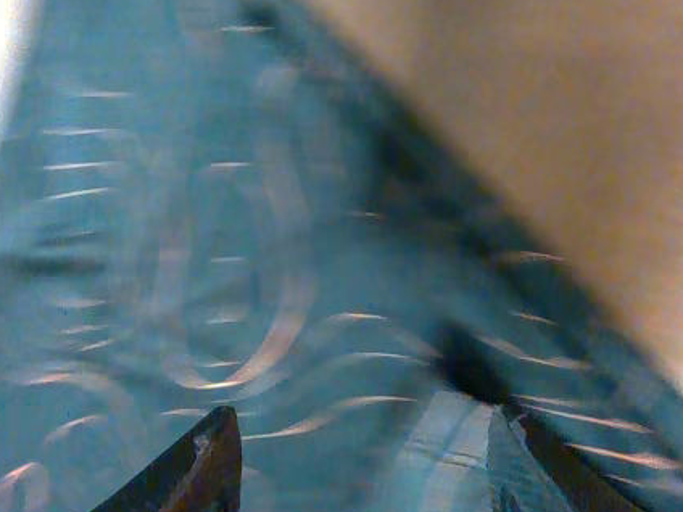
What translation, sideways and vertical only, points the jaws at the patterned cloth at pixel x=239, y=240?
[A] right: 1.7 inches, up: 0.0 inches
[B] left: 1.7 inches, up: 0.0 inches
B
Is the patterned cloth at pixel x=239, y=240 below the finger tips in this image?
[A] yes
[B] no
B
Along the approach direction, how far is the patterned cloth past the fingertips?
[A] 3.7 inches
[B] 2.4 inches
A
